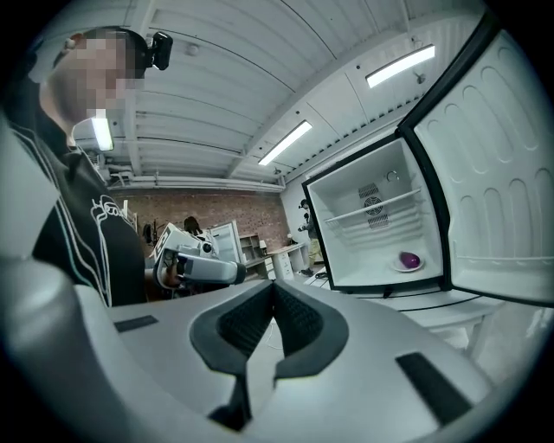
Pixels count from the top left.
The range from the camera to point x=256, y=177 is 3663 mm.
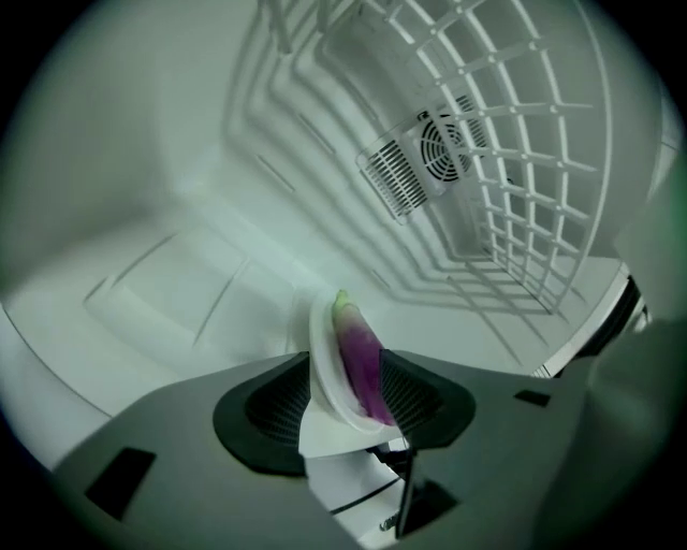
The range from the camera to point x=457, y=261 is 251 mm.
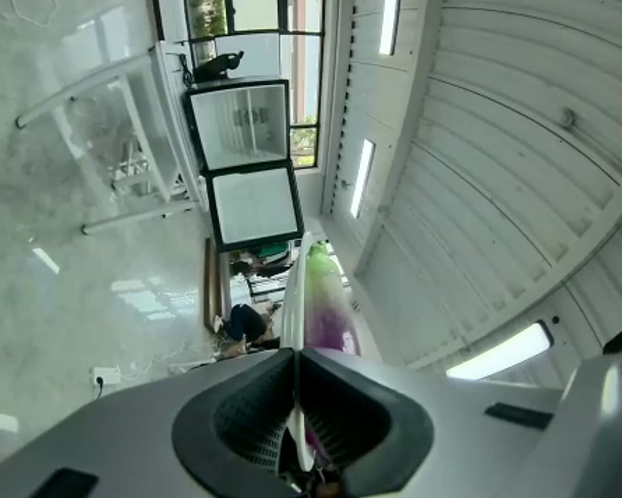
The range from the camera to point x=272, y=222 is 1067 mm.
